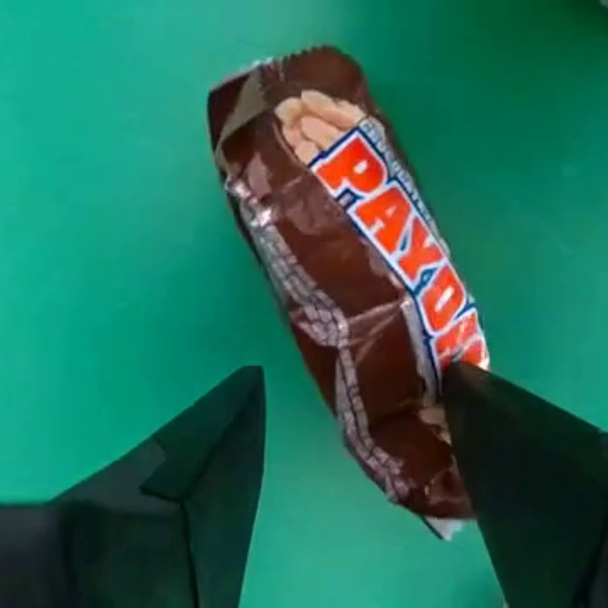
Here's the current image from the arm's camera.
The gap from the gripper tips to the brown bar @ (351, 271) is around three centimetres.
